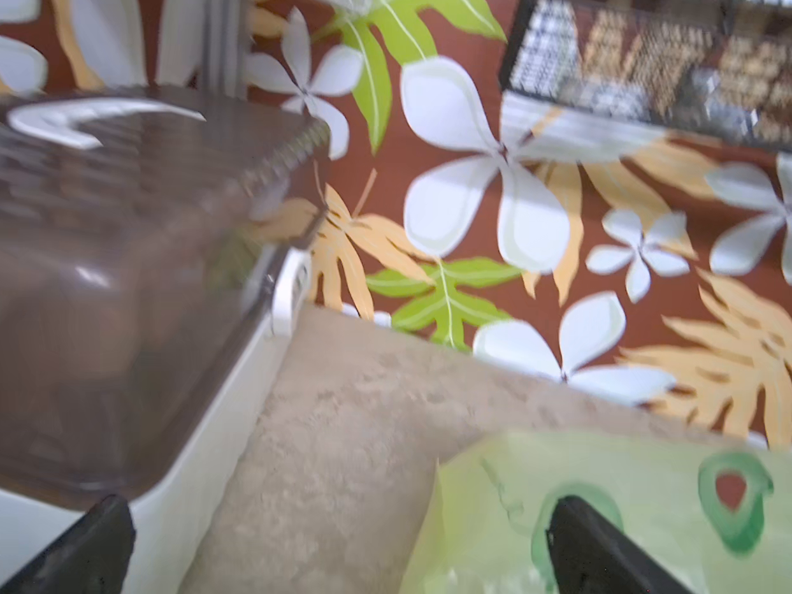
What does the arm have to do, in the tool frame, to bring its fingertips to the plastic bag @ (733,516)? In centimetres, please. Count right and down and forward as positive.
(20.2, 11.3, 8.2)

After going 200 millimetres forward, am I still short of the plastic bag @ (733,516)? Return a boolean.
False

